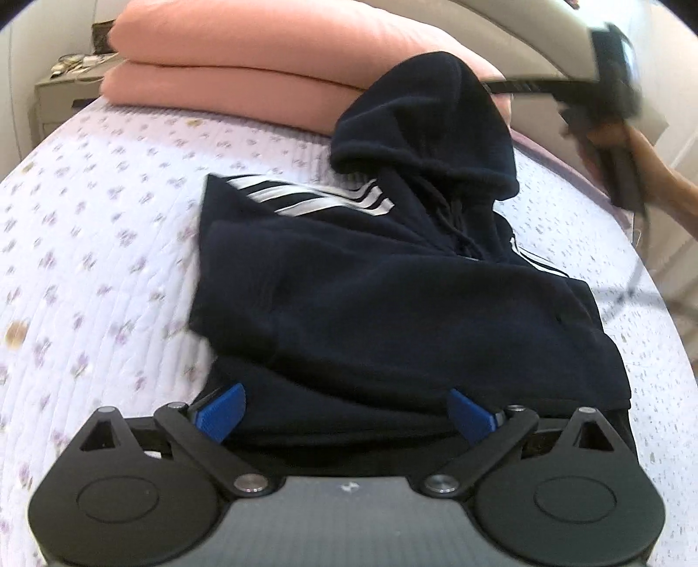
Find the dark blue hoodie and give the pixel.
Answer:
(393,297)

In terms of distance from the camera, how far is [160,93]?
31.1 centimetres

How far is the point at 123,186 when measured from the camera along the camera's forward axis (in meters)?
0.238

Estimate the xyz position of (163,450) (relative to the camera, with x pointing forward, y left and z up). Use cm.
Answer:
(7.9, 5.7, -4.3)

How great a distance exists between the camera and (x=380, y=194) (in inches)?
13.41

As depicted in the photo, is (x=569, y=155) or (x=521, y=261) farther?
(x=569, y=155)

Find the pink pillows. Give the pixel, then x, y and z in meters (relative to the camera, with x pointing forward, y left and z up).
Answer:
(244, 57), at (0.302, 0.137, 0.316)

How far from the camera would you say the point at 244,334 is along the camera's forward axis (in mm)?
167

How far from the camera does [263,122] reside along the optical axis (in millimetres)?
386

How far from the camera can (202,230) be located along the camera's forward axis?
0.726ft

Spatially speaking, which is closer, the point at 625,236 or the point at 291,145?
the point at 291,145

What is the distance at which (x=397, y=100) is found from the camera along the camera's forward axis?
0.322m

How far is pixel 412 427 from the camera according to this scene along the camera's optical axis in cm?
18.3

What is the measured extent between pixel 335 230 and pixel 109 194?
0.722ft

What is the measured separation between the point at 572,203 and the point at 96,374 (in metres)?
1.109

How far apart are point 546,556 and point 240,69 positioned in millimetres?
486

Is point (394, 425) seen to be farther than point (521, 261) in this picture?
No

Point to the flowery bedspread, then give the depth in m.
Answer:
(100,244), 0.197 m

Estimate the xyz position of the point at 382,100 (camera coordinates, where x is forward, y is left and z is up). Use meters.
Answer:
(0.334, -0.034, 0.249)

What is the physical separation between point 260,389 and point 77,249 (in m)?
0.194
